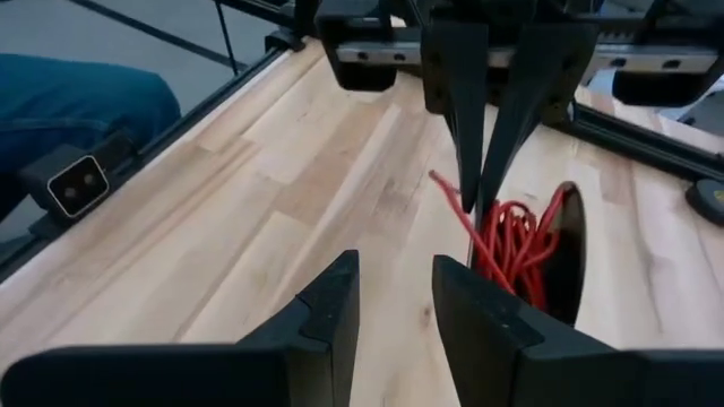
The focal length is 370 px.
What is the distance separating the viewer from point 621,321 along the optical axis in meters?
0.360

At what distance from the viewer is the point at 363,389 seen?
0.275 metres

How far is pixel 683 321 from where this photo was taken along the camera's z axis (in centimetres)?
37.4

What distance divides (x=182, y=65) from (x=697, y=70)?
1952 millimetres

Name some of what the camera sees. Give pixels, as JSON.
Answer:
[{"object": "reel", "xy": [532, 254]}]

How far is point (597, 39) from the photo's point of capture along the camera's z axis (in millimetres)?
163

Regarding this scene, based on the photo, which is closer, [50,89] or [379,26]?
[379,26]

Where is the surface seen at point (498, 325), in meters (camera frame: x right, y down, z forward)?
(0.024, 0.022, 0.066)

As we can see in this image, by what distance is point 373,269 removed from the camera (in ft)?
1.128

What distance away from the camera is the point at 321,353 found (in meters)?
0.053

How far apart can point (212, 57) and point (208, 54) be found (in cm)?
2.8

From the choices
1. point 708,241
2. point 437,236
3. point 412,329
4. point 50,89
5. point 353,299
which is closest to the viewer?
point 353,299

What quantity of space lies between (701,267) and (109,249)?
62.9 centimetres

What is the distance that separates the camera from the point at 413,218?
39.3cm

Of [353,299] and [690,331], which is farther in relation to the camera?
[690,331]

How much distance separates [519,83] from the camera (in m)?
0.157

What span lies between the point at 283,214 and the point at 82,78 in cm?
43.6

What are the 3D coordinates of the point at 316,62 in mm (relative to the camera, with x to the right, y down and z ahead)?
(-73, -217, 555)
